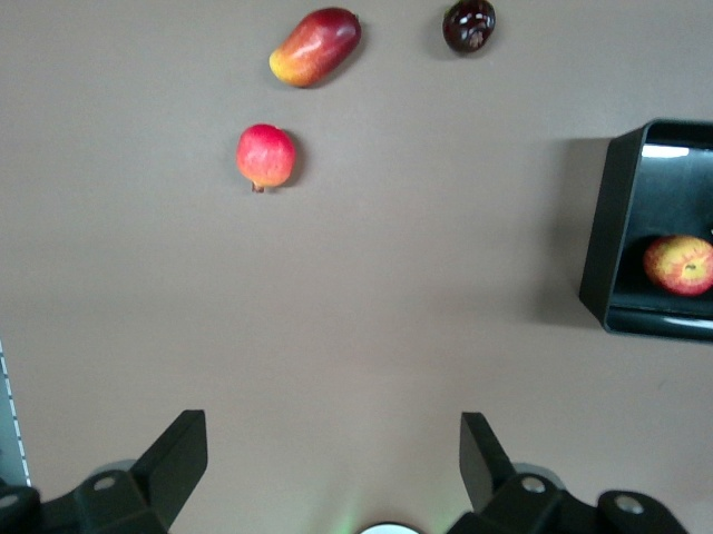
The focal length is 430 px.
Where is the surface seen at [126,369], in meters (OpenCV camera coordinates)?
(-0.384, 0.161, 0.704)

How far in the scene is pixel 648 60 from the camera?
527 mm

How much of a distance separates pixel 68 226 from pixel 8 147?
0.466 ft

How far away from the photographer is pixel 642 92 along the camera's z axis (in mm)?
536

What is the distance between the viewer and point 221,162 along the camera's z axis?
613 millimetres

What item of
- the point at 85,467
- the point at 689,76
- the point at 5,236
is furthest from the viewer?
the point at 85,467

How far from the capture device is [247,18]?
568 millimetres

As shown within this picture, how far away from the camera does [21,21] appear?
602 millimetres

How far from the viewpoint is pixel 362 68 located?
565mm

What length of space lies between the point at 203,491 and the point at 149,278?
0.380 meters

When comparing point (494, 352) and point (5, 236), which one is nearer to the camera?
point (494, 352)

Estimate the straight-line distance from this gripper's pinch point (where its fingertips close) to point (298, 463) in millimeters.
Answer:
604

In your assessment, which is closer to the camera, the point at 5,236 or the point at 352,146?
the point at 352,146

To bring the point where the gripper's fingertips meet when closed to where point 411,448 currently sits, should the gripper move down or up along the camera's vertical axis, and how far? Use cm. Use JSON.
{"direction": "down", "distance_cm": 21.7}

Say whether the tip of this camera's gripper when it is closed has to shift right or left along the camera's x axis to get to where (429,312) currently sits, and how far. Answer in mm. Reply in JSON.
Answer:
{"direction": "right", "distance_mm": 111}

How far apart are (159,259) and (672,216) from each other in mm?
724

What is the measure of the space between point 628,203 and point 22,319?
897 millimetres

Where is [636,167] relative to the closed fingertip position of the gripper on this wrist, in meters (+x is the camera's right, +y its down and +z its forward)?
(0.307, -0.175, 0.295)

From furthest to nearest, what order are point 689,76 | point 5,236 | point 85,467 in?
point 85,467
point 5,236
point 689,76

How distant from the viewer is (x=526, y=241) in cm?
59.0

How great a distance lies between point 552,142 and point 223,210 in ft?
1.513

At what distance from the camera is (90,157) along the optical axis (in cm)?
63.2

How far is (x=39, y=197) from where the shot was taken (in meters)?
0.655

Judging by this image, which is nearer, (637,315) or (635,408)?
(637,315)

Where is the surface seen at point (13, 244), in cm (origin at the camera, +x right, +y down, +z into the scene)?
(-54.9, -4.4, 67.8)

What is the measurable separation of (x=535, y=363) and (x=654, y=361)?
0.164 meters

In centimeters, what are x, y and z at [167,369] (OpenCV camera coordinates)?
(-31.2, 15.9, 69.6)
